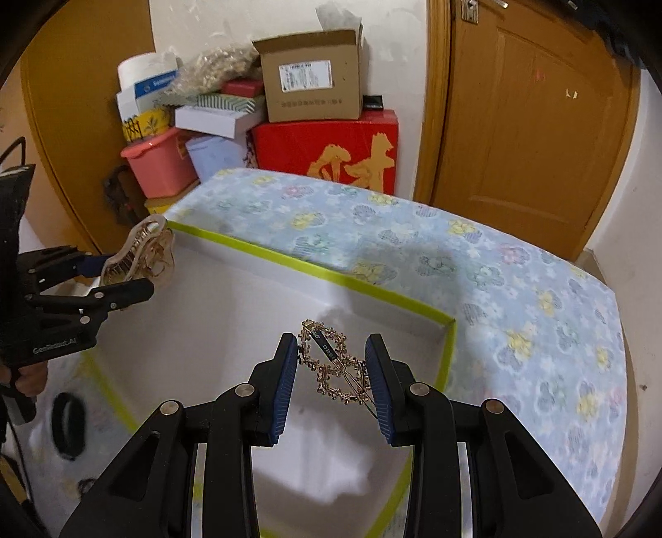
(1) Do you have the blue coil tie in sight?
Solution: no
(2) Where in the image do you see the blue floral cloth, and how far from the camera (in mm)?
Solution: (414, 232), 227 mm
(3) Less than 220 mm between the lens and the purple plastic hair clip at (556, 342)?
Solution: I don't see a purple plastic hair clip.
